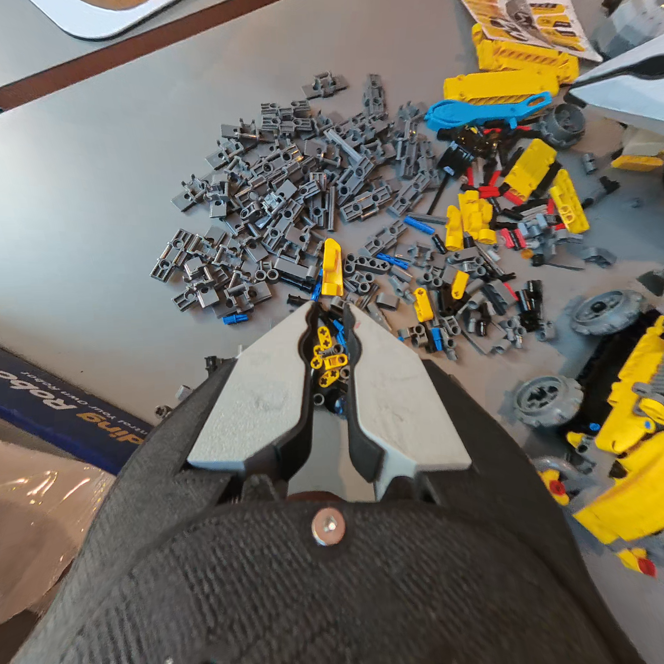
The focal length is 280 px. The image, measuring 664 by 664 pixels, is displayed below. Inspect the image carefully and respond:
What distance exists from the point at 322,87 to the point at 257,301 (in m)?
0.184

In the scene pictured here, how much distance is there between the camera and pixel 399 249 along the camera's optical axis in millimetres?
206

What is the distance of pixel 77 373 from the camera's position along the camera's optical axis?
170 mm

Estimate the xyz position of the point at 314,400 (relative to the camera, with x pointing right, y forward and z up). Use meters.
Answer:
(-0.011, 0.179, -0.044)

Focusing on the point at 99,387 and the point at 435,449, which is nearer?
the point at 435,449

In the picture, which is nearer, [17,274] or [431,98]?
[17,274]

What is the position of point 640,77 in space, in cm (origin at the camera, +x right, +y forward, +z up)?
(18.1, 16.3, 14.9)

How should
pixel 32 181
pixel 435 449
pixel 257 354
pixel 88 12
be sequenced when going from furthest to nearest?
pixel 88 12 > pixel 32 181 > pixel 257 354 > pixel 435 449

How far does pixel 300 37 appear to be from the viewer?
0.236 metres

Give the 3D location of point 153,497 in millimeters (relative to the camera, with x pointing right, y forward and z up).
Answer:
(-37, 58, -34)

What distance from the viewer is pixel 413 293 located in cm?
20.3

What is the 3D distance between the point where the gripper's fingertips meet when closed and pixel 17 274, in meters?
0.202

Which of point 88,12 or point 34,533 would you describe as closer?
point 34,533

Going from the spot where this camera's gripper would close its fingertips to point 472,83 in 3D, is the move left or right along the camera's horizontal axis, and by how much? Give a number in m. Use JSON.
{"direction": "right", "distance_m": 0.118}

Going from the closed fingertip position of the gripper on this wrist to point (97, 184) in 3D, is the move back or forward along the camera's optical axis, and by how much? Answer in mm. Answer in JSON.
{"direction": "forward", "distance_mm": 41}

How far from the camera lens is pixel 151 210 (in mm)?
194

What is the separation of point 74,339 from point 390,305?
0.667ft

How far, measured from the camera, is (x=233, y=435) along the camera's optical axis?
7.0 centimetres

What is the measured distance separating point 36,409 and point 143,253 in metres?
0.110

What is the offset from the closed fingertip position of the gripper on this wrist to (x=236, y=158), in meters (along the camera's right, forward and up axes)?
(-0.069, 0.048, 0.110)

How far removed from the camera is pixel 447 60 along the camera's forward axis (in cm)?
24.9

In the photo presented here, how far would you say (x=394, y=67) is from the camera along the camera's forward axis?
24.1cm

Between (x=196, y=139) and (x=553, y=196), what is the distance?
28.4 centimetres

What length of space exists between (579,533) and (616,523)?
0.043m

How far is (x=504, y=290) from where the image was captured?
0.668 ft

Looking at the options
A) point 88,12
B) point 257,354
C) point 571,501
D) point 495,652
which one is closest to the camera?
point 495,652

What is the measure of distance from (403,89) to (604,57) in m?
0.208
